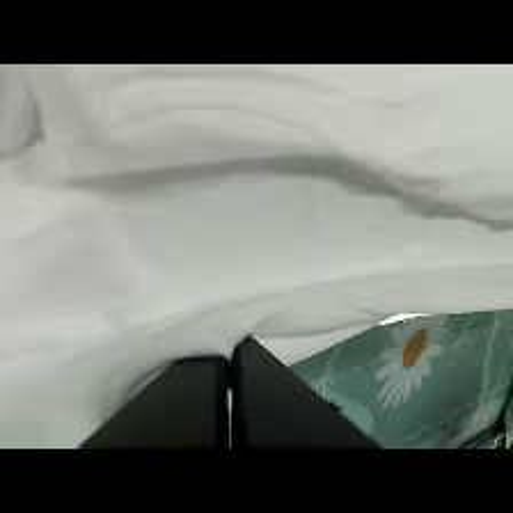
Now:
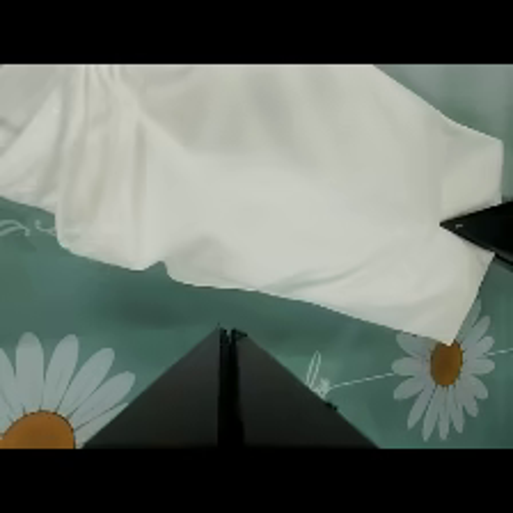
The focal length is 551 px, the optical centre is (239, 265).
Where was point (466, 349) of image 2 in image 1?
[430, 337]
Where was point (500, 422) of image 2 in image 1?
[431, 392]
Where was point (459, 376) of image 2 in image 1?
[419, 359]
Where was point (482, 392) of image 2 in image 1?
[428, 370]
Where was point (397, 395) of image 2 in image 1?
[379, 375]
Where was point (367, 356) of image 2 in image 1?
[370, 345]
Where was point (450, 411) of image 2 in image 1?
[405, 385]
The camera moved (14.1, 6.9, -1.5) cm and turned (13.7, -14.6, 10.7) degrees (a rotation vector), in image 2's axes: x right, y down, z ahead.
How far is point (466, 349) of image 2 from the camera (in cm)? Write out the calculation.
Same point in image 1: (430, 337)
Lens distortion: small
With the camera's turn undone = (430, 337) rotated by (-13.7, 14.6, -10.7) degrees = (651, 439)
Parallax in x = 651 − 466 = 185 px
Pixels from centre = 651 − 239 = 412 px
Depth = (focal length × move right − pixels from centre × move ahead) / parallax = (551 × 14.1 − 412 × (-1.5)) / 185 = (7769.1 − (-618)) / 185 = 8387.1 / 185 = 45.3 cm
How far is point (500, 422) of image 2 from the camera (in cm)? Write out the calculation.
Same point in image 1: (431, 392)
Lens distortion: small
With the camera's turn undone = (431, 392) rotated by (-13.7, 14.6, -10.7) degrees = (676, 509)
Parallax in x = 676 − 500 = 176 px
Pixels from centre = 676 − 239 = 437 px
Depth = (focal length × move right − pixels from centre × move ahead) / parallax = (551 × 14.1 − 437 × (-1.5)) / 176 = (7769.1 − (-655.5)) / 176 = 8424.6 / 176 = 47.9 cm
